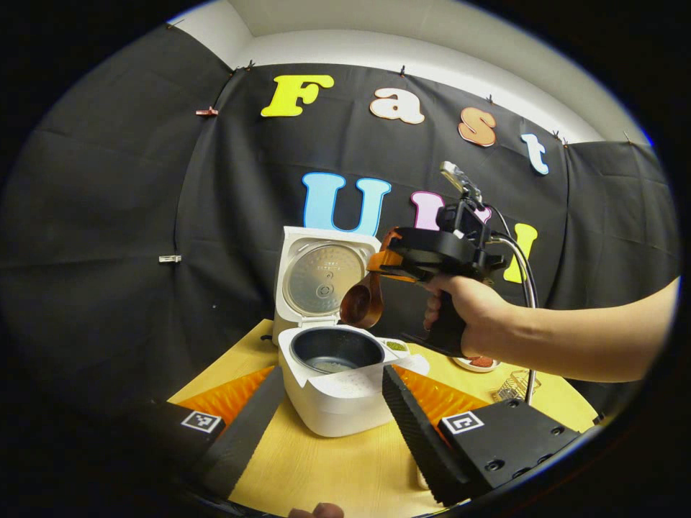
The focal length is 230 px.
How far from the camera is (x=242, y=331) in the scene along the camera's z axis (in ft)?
2.886

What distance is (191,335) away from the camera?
2.725 feet

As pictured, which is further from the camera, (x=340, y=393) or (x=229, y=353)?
(x=229, y=353)

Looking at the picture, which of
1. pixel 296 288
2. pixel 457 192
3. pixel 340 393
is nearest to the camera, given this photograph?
pixel 340 393

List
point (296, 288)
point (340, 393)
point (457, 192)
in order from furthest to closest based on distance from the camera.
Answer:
point (457, 192) > point (296, 288) > point (340, 393)

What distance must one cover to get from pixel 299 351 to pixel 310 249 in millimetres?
266

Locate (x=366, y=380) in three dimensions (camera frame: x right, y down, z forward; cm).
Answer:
(3.7, 22.6, 32.7)

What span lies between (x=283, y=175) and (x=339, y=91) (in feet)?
1.662

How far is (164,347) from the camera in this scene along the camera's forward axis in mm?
691

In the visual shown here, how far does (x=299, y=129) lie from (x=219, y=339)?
1078 mm

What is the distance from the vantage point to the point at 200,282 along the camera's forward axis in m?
0.808

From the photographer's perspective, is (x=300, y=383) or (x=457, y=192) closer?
(x=300, y=383)

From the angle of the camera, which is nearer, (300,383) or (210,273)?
(300,383)

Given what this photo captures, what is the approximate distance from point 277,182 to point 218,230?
31.9 cm

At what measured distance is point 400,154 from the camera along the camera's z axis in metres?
0.777

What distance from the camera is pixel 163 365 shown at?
664 mm

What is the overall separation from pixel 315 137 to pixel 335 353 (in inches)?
33.62

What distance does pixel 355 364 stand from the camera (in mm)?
544

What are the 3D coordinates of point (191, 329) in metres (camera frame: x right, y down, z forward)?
(-0.681, 0.355, 0.815)

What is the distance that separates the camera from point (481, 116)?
70.5 centimetres

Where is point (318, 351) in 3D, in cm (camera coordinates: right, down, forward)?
(-6.8, 27.4, 55.3)

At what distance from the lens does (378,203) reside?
0.806m

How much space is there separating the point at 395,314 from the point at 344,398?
0.611 metres
